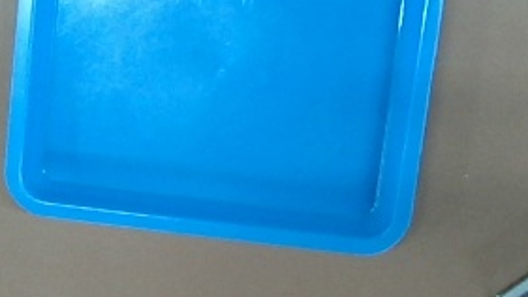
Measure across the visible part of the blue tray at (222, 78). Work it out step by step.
Physical size ≈ 33.4 cm
Edges: (15, 47), (429, 96)
Apparent size = √((429 - 15)² + (96 - 47)²) = 417 px
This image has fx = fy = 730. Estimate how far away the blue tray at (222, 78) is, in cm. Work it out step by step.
Distance = focal length × physical size / apparent size = 730 × 33.4 / 417 = 58.5 cm
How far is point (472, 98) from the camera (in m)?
0.61
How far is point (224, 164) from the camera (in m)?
0.62
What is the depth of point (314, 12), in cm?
60.3
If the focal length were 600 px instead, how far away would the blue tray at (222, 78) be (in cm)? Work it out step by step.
Distance = focal length × physical size / apparent size = 600 × 33.4 / 417 = 48.1 cm
